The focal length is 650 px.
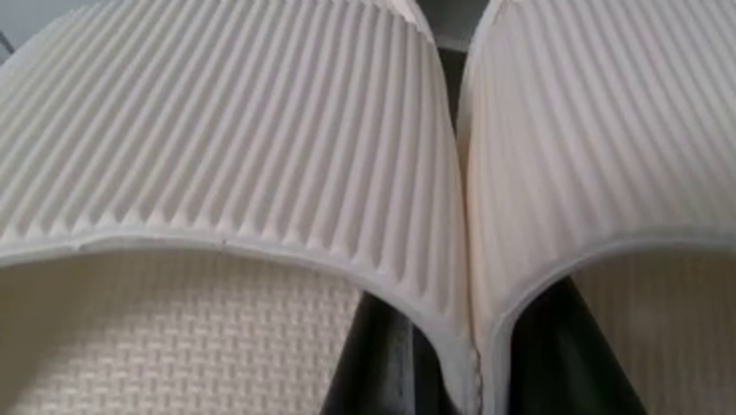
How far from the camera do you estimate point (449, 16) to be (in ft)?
1.540

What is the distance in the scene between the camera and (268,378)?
12.4 cm

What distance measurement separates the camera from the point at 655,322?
11.8cm

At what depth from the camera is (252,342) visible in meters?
0.128

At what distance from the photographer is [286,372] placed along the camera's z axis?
0.409ft

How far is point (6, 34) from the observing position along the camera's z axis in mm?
459

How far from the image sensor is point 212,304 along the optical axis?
0.132 m

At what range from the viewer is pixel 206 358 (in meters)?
0.126

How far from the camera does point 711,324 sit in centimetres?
11.9
